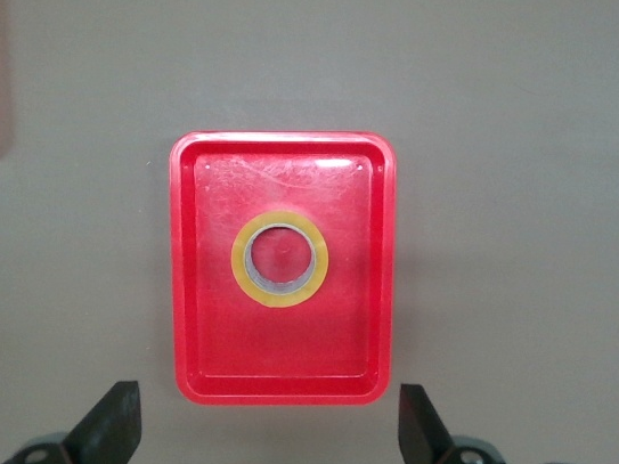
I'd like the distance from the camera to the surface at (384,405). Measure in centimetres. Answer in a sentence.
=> The distance from the camera to the surface at (384,405) is 57.5 centimetres.
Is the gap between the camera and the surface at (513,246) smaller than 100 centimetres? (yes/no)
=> Yes
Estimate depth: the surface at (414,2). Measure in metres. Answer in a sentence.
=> The surface at (414,2) sits 0.525 metres from the camera.
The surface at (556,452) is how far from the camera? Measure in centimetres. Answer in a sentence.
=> Along the camera's viewing axis, the surface at (556,452) is 58.6 centimetres out.
